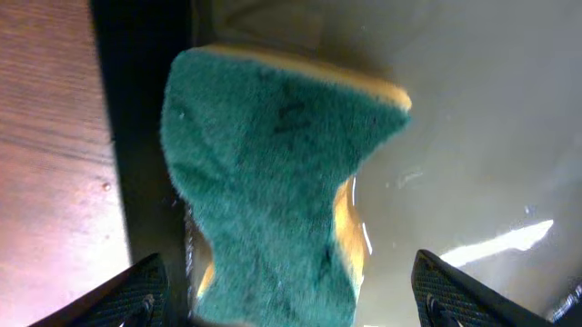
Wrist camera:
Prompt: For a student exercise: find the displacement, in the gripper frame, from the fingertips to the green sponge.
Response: 5mm to the left, 42mm up, 13mm forward

